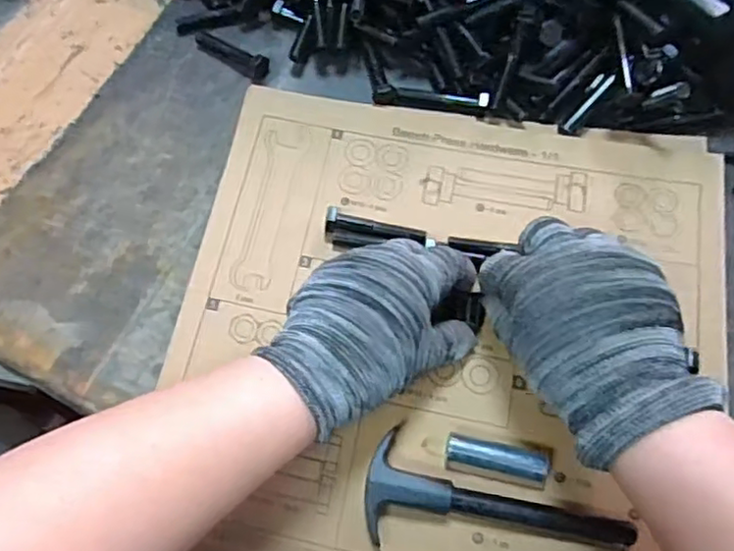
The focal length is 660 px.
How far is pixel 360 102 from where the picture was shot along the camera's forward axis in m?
0.449

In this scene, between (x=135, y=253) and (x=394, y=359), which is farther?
(x=135, y=253)

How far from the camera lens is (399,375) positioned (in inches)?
12.35

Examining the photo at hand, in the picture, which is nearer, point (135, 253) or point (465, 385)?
point (465, 385)

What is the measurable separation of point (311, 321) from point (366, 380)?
0.126 ft

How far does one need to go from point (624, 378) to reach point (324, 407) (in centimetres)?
12.8

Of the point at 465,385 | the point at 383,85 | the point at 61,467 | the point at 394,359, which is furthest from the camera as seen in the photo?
the point at 383,85

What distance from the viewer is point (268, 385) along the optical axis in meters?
0.287

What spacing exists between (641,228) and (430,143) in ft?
0.446

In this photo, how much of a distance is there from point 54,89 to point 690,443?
44.3 centimetres

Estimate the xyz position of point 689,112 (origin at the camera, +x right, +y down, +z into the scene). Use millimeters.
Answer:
(208, -106, 450)

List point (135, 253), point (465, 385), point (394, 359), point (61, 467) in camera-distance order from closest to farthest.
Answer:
point (61, 467) → point (394, 359) → point (465, 385) → point (135, 253)

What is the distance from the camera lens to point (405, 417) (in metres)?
0.360

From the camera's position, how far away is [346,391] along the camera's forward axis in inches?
11.73

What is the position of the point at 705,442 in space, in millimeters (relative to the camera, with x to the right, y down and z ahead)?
(131, 65, 269)

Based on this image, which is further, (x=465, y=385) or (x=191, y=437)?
(x=465, y=385)

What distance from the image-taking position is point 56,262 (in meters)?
0.403

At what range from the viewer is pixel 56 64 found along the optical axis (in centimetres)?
46.3

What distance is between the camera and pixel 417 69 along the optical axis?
467mm

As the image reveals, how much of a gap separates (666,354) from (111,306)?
0.303 metres

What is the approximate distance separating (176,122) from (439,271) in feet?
0.752

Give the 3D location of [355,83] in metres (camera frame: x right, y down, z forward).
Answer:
(-0.009, -0.133, 0.459)

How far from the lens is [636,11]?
1.372 feet
